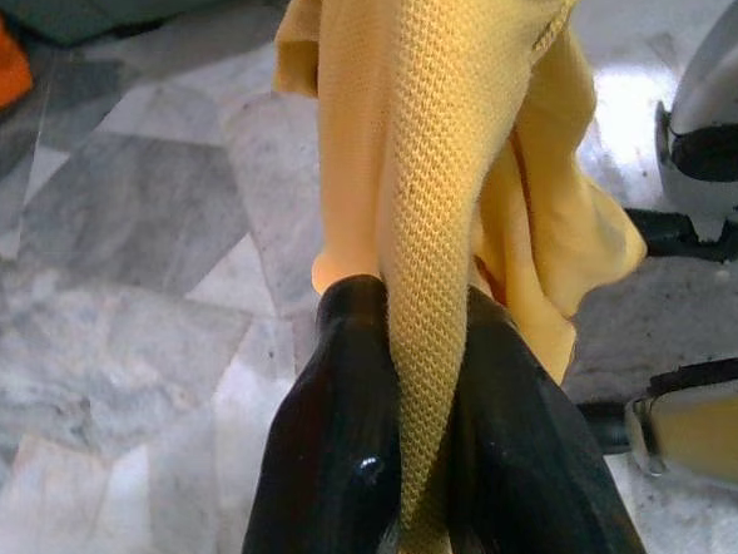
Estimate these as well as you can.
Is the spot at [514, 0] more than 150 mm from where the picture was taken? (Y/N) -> N.
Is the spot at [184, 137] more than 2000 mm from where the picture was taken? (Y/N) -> N.
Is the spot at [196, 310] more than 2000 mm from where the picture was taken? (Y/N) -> N.
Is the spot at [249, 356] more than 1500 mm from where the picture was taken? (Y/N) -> N.
